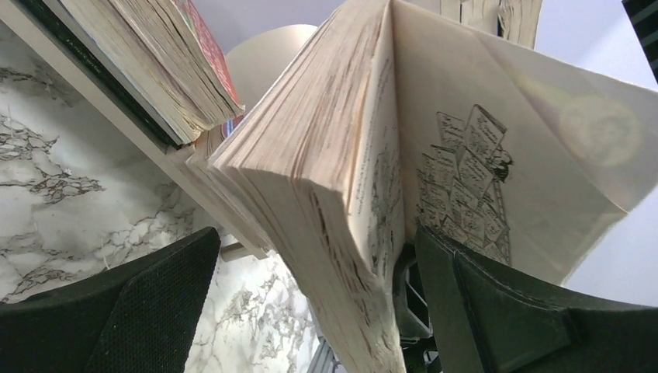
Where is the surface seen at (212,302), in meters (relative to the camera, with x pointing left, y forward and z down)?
(0.156, 0.436, 0.145)

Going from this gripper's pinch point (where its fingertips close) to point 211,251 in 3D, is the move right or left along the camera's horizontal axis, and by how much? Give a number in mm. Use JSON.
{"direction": "left", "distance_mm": 43}

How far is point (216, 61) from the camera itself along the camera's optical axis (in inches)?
12.05

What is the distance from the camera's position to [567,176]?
4.61 inches

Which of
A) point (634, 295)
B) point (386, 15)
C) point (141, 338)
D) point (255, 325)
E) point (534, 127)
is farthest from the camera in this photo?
point (634, 295)

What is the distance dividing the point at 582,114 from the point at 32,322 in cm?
14.4

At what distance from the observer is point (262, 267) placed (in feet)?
2.089

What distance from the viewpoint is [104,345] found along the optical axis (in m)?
0.072

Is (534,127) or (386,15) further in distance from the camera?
(386,15)

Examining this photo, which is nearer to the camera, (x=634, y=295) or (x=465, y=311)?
(x=465, y=311)

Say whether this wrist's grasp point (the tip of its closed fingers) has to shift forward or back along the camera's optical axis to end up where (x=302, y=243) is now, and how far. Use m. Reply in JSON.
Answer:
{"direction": "back", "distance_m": 0.042}

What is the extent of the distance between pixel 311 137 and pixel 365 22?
73 millimetres

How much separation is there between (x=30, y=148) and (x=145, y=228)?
0.417 feet

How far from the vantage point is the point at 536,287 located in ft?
0.260

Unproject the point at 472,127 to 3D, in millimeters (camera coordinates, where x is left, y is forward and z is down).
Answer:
(-62, 147, -28)

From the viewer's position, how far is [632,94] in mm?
93

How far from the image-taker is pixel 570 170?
0.378ft

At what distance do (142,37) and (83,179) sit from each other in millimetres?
152

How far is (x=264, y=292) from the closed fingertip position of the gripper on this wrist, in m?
0.502

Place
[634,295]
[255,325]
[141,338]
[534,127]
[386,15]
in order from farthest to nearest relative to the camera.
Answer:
[634,295] → [255,325] → [386,15] → [534,127] → [141,338]

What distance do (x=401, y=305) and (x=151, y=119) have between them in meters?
0.254

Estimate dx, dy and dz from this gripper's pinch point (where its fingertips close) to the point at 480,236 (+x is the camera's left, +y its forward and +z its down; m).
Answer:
(-0.088, 0.034, 0.007)

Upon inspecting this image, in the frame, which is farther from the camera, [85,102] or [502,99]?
[85,102]

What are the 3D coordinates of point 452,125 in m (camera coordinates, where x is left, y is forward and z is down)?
(-0.057, 0.158, -0.031)

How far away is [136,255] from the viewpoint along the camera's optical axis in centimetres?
33.4

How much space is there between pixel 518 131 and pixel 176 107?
24.8 cm

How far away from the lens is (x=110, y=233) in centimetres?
30.9
